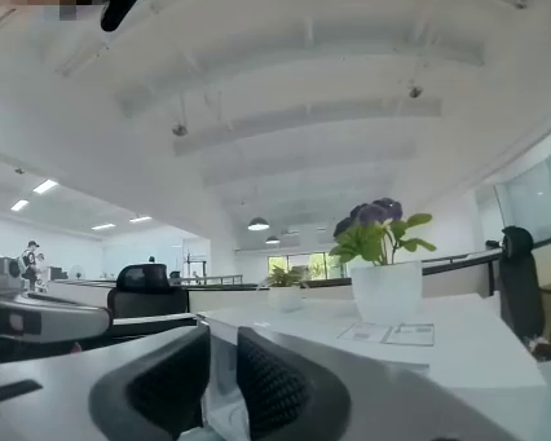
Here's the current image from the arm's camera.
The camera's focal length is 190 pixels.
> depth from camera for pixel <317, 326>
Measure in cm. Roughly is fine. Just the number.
23
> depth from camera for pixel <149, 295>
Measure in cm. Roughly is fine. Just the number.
89
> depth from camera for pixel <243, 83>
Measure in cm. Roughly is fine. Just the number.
245
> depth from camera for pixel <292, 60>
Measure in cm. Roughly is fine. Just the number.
222
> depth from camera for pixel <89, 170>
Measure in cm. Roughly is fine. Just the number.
186
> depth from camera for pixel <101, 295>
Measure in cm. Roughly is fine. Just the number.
90
